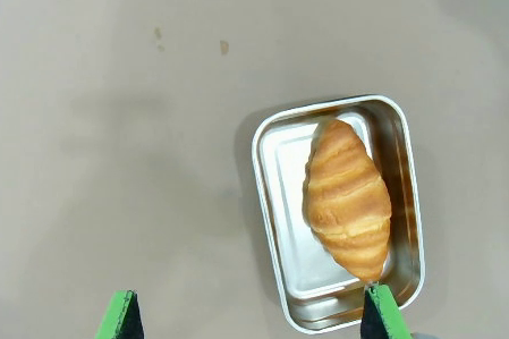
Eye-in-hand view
Operator: Splitting the image down the middle and listing items per half, on which half's list, left or right, does the bread at (347,202) appear? Format: JSON
Robot: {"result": "right"}
Operator: Which way should the wrist camera pan, left or right, to push the bread at (347,202) out of the image soonest? Format: JSON
Robot: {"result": "left"}
